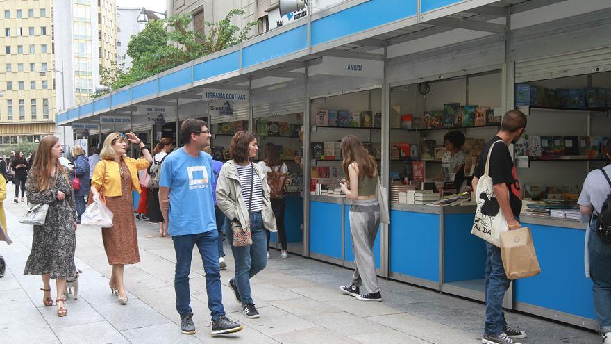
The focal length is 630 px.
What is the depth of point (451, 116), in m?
9.46
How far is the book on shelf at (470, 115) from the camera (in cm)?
912.5
